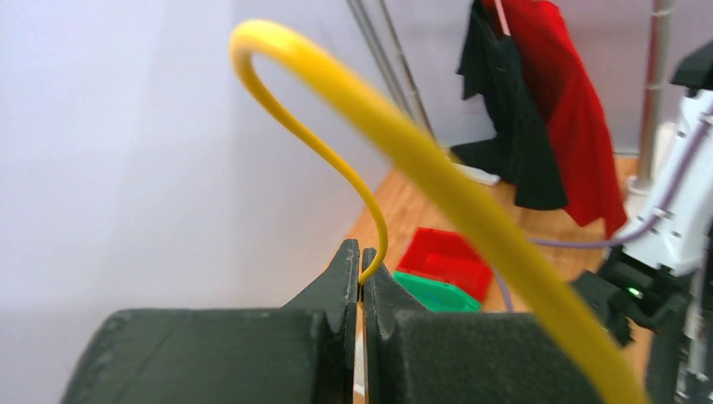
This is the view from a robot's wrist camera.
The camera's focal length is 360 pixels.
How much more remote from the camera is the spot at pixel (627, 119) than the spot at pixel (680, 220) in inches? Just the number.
17.6
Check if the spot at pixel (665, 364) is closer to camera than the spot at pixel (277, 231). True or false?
true
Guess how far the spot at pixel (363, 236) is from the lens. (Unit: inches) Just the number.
39.3
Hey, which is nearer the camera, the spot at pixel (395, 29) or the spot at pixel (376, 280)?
spot at pixel (376, 280)
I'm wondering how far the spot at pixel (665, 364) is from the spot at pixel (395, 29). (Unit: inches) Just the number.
35.0
